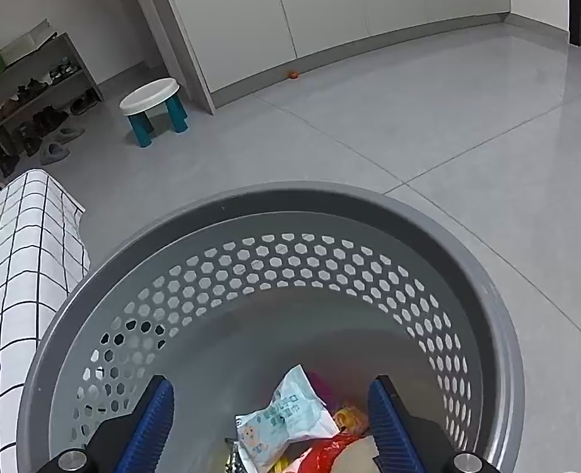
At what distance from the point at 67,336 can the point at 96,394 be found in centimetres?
4.5

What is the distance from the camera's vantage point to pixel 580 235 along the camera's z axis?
72.7 cm

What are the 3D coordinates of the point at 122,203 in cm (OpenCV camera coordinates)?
(-56.9, -12.8, 124.3)

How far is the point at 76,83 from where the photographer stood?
2353 mm

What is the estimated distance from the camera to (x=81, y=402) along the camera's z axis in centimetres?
20.4

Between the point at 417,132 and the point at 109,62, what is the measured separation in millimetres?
2401

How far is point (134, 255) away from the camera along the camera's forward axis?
251 millimetres

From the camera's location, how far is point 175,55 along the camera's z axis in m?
1.604

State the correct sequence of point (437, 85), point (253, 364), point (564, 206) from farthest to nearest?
point (437, 85)
point (564, 206)
point (253, 364)

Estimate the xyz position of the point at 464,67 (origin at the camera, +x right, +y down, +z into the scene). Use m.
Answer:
(0.762, -0.768, 1.478)

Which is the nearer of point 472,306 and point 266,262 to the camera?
point 472,306

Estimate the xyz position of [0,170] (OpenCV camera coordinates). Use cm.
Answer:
(-189.7, -52.6, 204.0)

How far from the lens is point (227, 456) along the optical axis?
35.6 cm

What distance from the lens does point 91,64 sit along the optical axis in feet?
7.902

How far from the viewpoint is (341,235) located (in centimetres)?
25.5

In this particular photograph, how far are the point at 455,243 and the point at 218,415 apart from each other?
0.947 feet

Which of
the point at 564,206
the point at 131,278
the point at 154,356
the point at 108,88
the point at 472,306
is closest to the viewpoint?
the point at 472,306

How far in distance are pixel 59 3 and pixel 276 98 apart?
195.7 centimetres

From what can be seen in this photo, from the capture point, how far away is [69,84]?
7.625 feet

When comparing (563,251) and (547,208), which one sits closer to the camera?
(563,251)

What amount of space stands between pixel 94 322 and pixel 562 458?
659mm

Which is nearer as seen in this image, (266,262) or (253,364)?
(266,262)

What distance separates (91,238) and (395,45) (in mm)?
1680
